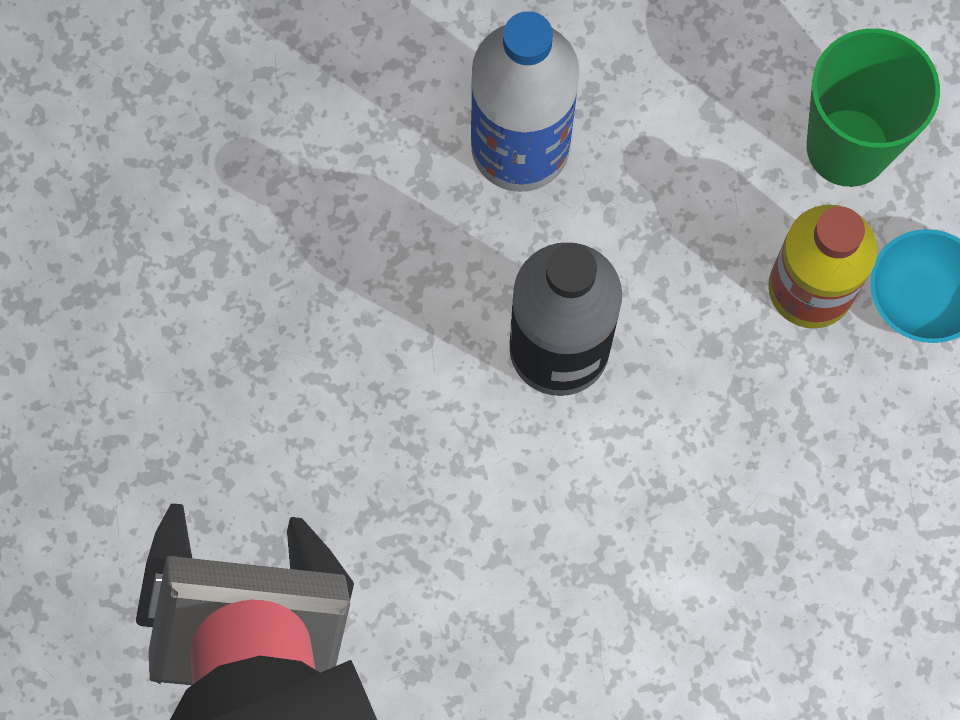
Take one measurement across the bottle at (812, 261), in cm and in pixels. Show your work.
True span ≈ 5.7 cm
Edges: (782, 246), (862, 286)
Apparent span = sqrt((862 - 782)^2 + (286 - 246)^2) = 89 px
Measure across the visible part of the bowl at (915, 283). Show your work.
True span ≈ 7.3 cm
Edges: (915, 230), (915, 339)
Apparent span = 339 - 230 = 109 px
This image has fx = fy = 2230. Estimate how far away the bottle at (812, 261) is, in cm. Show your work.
Depth = focal length * true span / apparent span = 2230 * 5.7 / 89 = 142.8 cm
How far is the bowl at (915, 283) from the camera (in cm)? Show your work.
Depth = focal length * true span / apparent span = 2230 * 7.3 / 109 = 149.3 cm
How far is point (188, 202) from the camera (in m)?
1.518
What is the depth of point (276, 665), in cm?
96.3
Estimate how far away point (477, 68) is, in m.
1.398
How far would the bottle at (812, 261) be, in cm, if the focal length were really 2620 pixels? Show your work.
Depth = focal length * true span / apparent span = 2620 * 5.7 / 89 = 167.8 cm
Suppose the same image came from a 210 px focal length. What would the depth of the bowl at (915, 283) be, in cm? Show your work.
Depth = focal length * true span / apparent span = 210 * 7.3 / 109 = 14.1 cm
